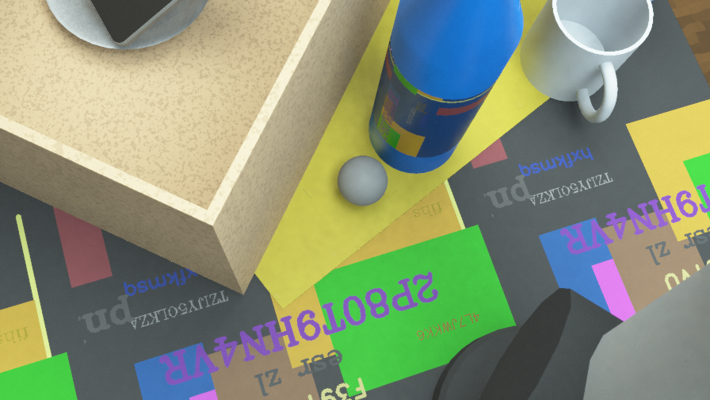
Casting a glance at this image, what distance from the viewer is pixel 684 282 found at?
1.018 feet

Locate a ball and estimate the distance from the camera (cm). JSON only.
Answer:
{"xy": [362, 180], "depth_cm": 56.0}

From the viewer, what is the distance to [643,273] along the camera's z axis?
0.599 meters

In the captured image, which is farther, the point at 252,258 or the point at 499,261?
the point at 499,261

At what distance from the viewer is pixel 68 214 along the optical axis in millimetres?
577

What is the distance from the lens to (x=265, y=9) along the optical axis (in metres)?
0.634

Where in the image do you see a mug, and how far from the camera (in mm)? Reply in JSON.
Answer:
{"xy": [577, 63], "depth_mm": 573}

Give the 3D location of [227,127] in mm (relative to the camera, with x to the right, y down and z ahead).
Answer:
(-105, -59, 601)

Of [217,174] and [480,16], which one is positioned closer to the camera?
[480,16]

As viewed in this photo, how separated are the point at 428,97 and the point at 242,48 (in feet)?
0.725

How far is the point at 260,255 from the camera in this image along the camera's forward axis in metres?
0.562

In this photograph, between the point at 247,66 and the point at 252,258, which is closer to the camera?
the point at 252,258

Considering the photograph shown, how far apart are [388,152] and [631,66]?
0.796 ft

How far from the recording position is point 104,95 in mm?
601

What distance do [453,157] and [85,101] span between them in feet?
1.004

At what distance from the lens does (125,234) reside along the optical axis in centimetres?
54.0

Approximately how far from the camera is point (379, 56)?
2.077ft

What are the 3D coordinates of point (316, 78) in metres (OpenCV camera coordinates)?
(-0.024, -0.076, 0.459)

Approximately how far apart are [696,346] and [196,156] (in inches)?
16.38
